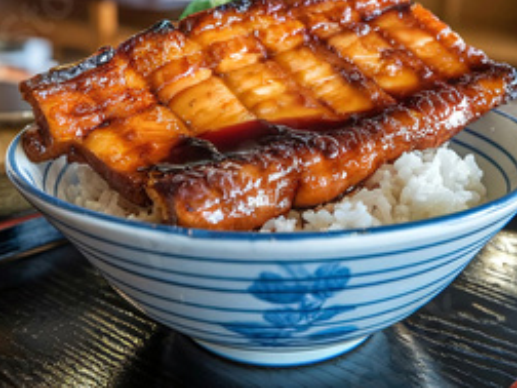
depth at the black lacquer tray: 35 centimeters
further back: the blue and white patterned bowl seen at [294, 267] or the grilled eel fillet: The grilled eel fillet
